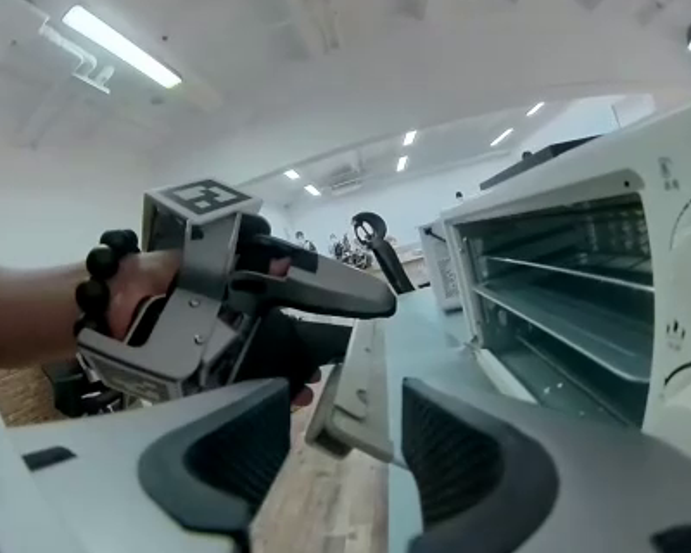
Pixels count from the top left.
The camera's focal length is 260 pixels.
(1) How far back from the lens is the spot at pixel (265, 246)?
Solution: around 16.3 cm
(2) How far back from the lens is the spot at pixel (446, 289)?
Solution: around 66.8 cm
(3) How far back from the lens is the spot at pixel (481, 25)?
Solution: around 219.6 cm
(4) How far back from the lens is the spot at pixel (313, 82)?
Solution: around 257.6 cm
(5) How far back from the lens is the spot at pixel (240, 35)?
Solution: around 189.5 cm
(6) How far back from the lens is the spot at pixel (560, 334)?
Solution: around 16.9 cm
